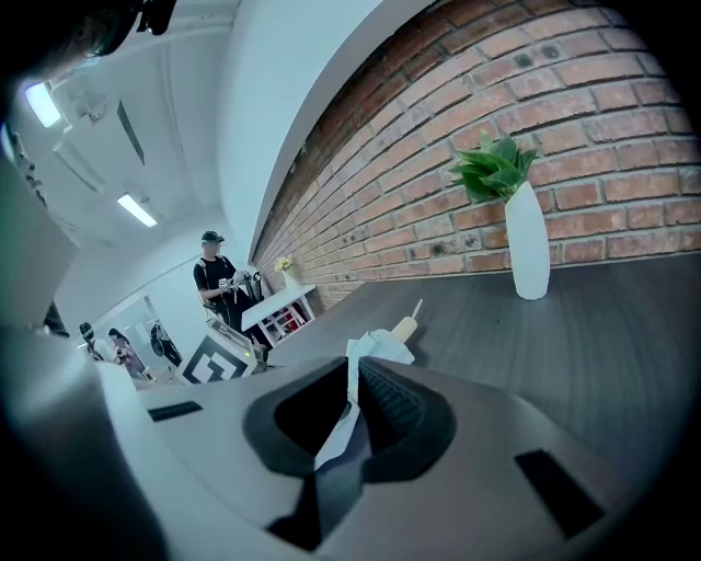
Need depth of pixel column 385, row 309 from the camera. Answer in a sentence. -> I'd estimate 46.6cm.
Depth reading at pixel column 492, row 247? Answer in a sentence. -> The depth is 33.5cm.
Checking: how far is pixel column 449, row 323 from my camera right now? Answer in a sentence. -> That's 29.3cm.
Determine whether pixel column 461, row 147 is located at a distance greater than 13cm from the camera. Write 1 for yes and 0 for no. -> 1
